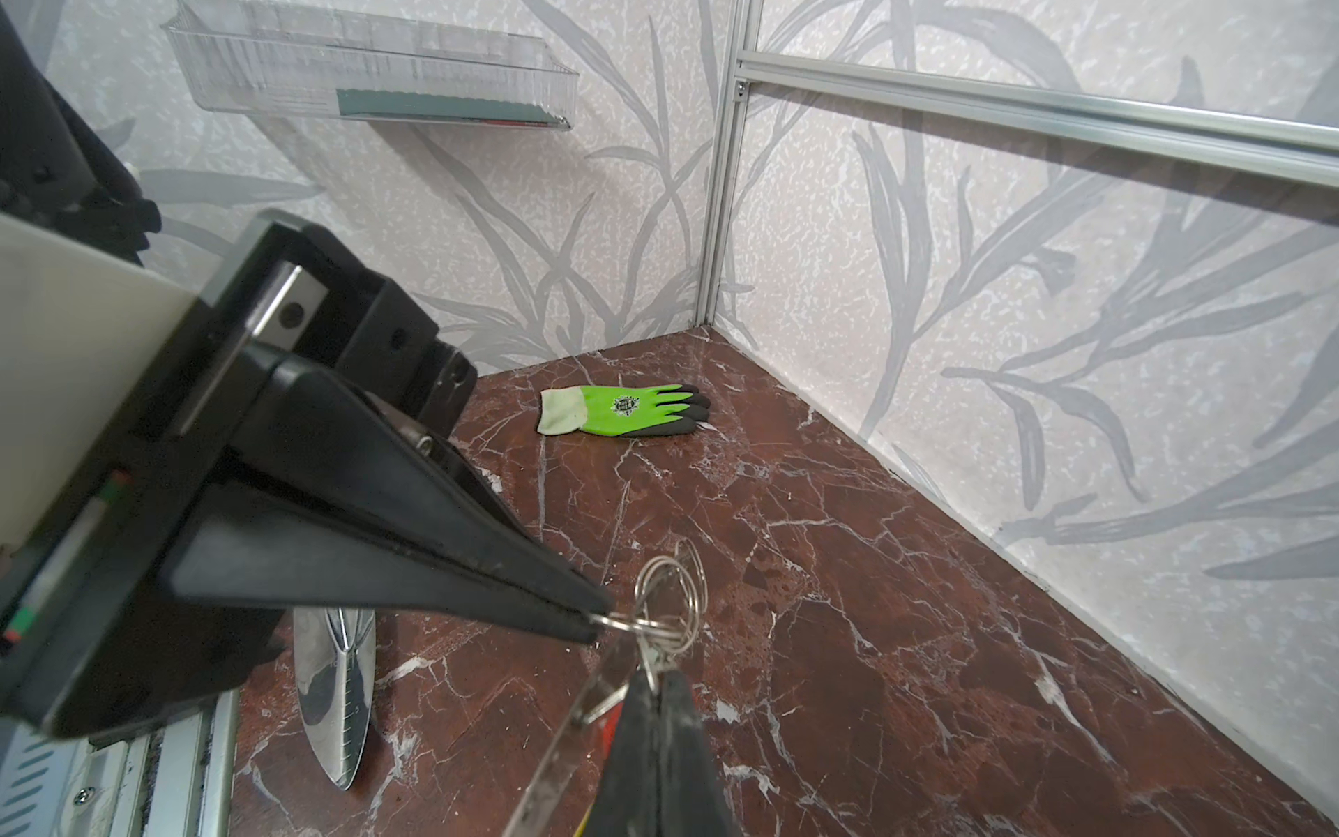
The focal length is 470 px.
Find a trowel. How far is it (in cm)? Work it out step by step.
Position in the image: (341, 658)
Endpoints: (298, 698), (371, 698)
Size in the image = 371 - 298 = 73 px
True size ≈ 5.4 cm
Distance = focal length × true size / size in the image = 470 × 5.4 / 73 = 34.8 cm
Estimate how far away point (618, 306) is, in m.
0.85
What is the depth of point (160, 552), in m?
0.09
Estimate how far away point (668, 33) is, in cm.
66.4
